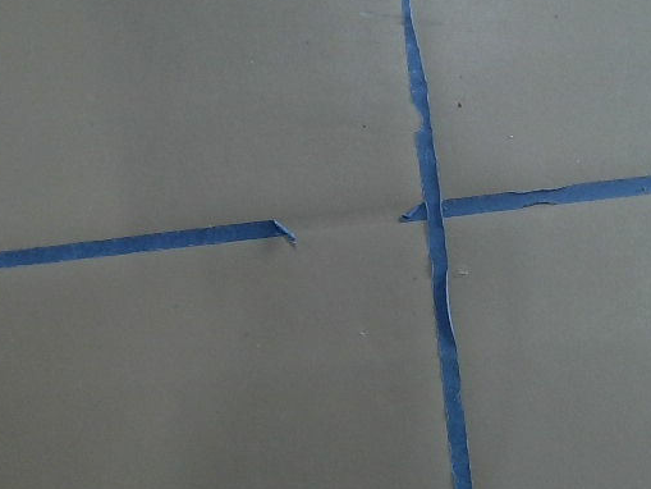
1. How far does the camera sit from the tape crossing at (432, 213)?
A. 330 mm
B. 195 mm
A.
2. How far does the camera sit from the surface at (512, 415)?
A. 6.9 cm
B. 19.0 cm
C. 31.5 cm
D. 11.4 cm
C.
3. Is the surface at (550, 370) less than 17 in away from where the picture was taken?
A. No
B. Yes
B.
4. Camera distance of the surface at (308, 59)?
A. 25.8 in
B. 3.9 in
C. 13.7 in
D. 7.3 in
C.
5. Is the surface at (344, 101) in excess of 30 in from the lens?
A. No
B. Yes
A.
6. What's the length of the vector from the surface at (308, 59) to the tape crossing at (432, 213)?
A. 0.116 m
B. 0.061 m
A.
